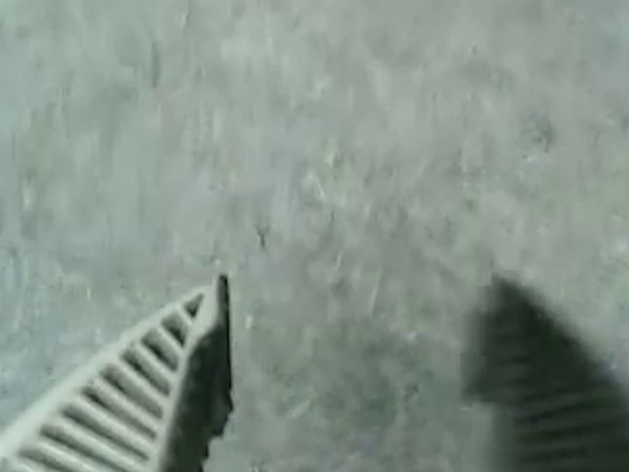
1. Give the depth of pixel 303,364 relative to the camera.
11.0 inches
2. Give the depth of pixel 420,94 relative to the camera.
12.5 inches
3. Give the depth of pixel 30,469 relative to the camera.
3.7 inches
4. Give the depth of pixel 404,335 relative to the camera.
11.6 inches
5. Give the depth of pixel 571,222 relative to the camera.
12.7 inches
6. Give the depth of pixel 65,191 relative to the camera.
10.6 inches
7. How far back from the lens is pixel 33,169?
10.6 inches
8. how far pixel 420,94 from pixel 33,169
5.4 inches
